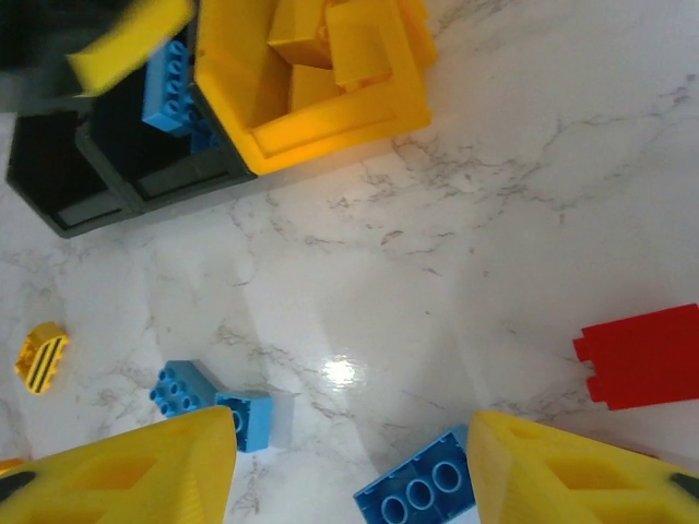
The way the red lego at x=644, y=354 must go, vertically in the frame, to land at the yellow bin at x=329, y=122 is up.
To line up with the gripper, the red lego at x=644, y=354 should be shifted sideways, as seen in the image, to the left.
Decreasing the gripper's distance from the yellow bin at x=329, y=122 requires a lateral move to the left.
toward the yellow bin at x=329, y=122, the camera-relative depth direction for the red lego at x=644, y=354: farther
